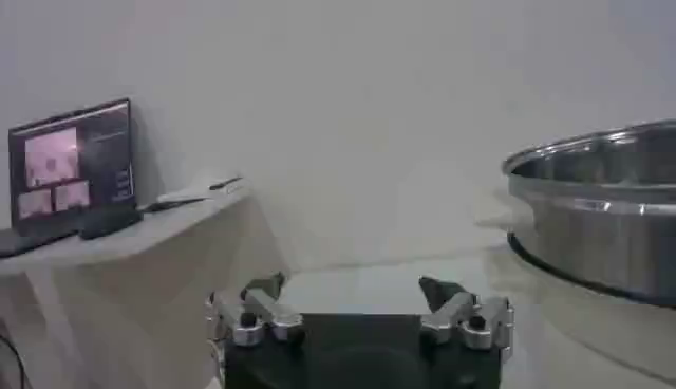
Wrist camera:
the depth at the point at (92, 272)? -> About 91.8 centimeters.
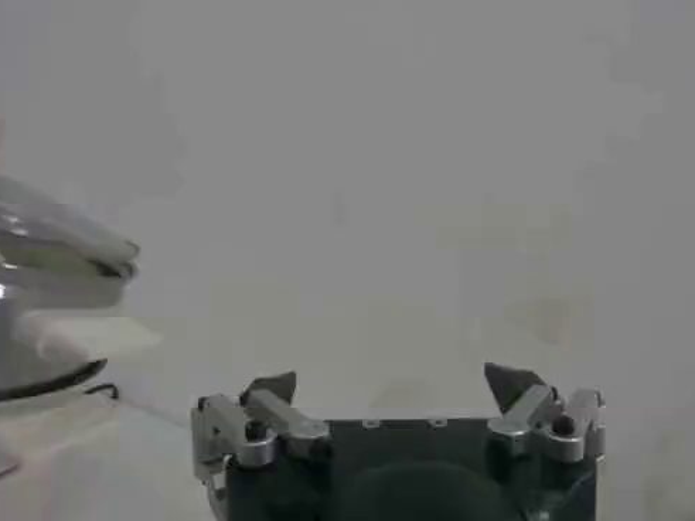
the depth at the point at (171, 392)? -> About 64.2 centimeters.
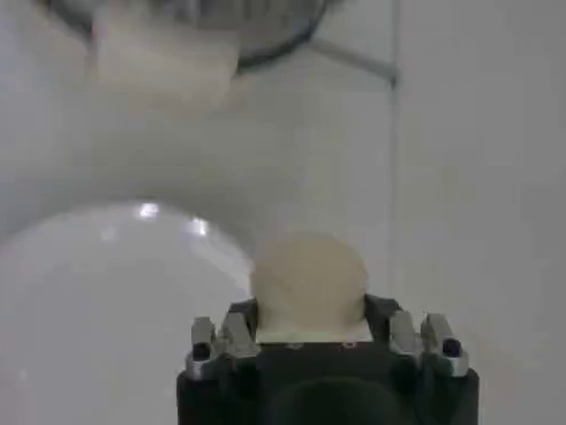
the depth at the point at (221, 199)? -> About 44.4 centimeters.
